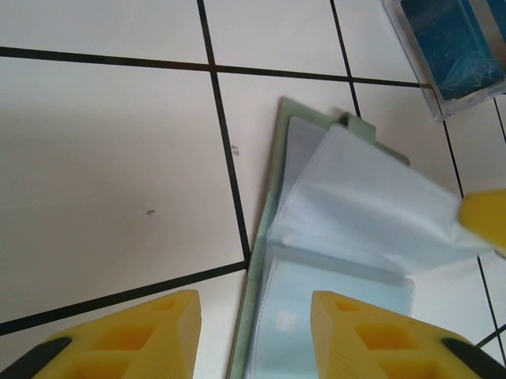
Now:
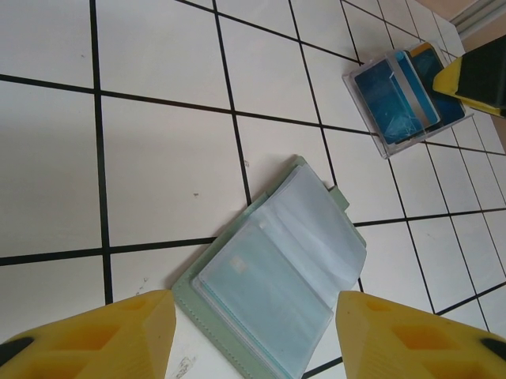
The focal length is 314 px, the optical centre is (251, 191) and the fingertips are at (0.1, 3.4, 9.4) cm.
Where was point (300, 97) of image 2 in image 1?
[319, 36]
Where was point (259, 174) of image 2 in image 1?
[256, 168]
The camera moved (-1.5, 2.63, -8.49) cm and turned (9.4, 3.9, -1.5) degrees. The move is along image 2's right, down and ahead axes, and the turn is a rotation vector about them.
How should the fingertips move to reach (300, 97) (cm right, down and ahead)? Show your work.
Match in image 1: (319, 36)
Lens distortion: small
Corrected for the turn = (319, 36) rotated by (-9.4, -3.9, 1.5) degrees = (296, 99)
Parallax in x = 296 - 300 = -4 px, too small to triangulate
Depth: about 30.3 cm
Right of the camera = (x - centre x) * depth / focal length = (300 - 251) * 30.3 / 314 = 4.7 cm
Down from the camera = (y - centre y) * depth / focal length = (97 - 191) * 30.3 / 314 = -9.1 cm
From the fingertips = (right, down, depth) - fingertips = (4.7, -9.1, 30.3) - (0.1, 3.4, 9.4) = (4.6, -12.5, 20.9) cm
If I closed now, would that point be between the fingertips? no
